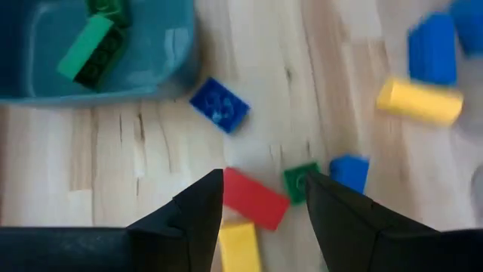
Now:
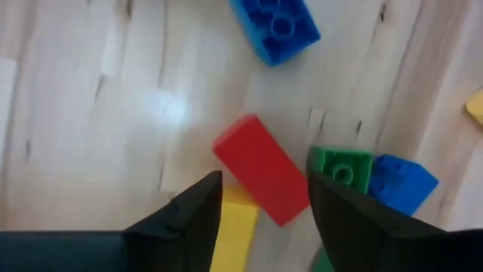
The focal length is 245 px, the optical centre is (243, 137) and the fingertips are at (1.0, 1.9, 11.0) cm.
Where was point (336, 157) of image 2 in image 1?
[295, 172]
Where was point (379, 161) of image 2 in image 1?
[332, 163]
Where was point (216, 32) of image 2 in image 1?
[193, 128]
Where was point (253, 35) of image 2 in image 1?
[212, 121]
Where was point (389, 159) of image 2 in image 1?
[333, 159]
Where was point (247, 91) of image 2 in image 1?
[224, 153]
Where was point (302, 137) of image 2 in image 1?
[271, 167]
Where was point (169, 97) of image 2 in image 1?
[179, 175]
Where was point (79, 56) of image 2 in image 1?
[122, 173]
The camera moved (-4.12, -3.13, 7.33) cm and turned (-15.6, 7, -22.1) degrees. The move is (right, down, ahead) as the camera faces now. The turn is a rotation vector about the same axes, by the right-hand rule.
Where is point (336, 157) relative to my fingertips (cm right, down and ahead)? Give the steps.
In image 1: (295, 172)
Lens distortion: small
With the camera's turn undone = (295, 172) rotated by (15.6, -7, 22.1) degrees = (261, 117)
Parallax in x = 261 − 336 = -75 px
Pixels from centre = 261 − 243 = 18 px
Depth = (focal length × move right − pixels from centre × move ahead) / parallax = (245 × (-4.12) − 18 × 7.33) / (-75) = (-1009.4 − 131.94) / (-75) = -1141.34 / (-75) = 15.2 cm
Right of the camera = (x − centre x) × depth / focal length = (336 − 243) × 15.2 / 245 = 5.8 cm
Down from the camera = (y − centre y) × depth / focal length = (157 − 137) × 15.2 / 245 = 1.2 cm
Offset = (right, down, depth) − fingertips = (5.8, 1.2, 15.2) − (1.0, 1.9, 11.0) = (4.8, -0.7, 4.2) cm
Between the fingers? no
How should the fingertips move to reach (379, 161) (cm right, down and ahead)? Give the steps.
In image 1: (332, 163)
Lens distortion: small
With the camera's turn undone = (332, 163) rotated by (15.6, -7, 22.1) degrees = (296, 123)
Parallax in x = 296 − 379 = -83 px
Pixels from centre = 296 − 243 = 53 px
Depth = (focal length × move right − pixels from centre × move ahead) / parallax = (245 × (-4.12) − 53 × 7.33) / (-83) = (-1009.4 − 388.49) / (-83) = -1397.89 / (-83) = 16.8 cm
Right of the camera = (x − centre x) × depth / focal length = (379 − 243) × 16.8 / 245 = 9.3 cm
Down from the camera = (y − centre y) × depth / focal length = (161 − 137) × 16.8 / 245 = 1.6 cm
Offset = (right, down, depth) − fingertips = (9.3, 1.6, 16.8) − (1.0, 1.9, 11.0) = (8.3, -0.3, 5.8) cm
Between the fingers? no
